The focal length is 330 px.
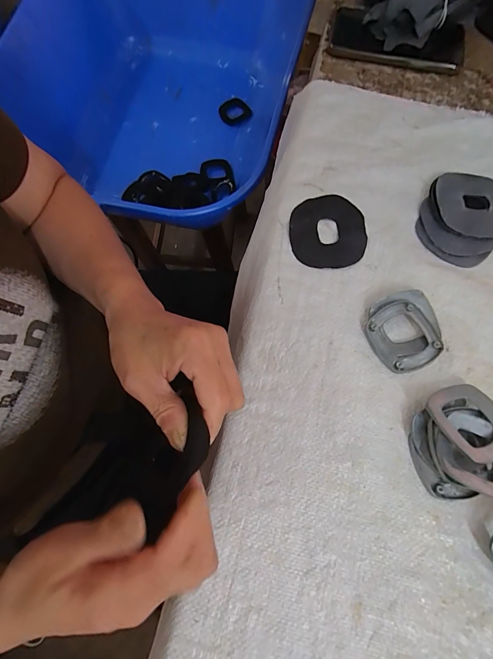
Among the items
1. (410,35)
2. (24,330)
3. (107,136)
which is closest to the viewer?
(24,330)

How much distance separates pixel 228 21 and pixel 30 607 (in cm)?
96.5

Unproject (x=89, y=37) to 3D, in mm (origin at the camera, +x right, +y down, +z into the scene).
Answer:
(-314, -586, 668)

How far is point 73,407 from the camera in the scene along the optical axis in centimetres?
35.0

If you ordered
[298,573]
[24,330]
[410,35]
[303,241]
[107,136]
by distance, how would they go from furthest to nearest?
[107,136] > [410,35] > [303,241] > [298,573] > [24,330]

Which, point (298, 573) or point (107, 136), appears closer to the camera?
point (298, 573)

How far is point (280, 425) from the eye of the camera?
28.7cm

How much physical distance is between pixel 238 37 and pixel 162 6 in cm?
17.3

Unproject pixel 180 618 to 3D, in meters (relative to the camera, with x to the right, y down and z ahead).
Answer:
(-0.050, 0.218, 0.248)

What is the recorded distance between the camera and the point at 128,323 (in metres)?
0.219

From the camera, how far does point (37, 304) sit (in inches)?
9.53

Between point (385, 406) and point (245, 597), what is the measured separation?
18.9 cm

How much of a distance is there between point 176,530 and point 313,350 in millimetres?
189

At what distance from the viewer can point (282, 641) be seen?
243 mm

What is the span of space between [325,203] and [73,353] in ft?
1.023

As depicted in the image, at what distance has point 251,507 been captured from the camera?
0.269 m

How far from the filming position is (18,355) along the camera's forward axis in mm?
230

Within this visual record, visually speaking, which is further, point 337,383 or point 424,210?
point 424,210

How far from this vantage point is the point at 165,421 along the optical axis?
0.206 m

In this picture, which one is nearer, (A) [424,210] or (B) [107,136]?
(A) [424,210]

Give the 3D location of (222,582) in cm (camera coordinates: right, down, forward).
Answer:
(-1.8, 19.5, 25.4)

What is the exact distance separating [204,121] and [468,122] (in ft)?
1.690

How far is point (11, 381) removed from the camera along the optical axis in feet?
0.751
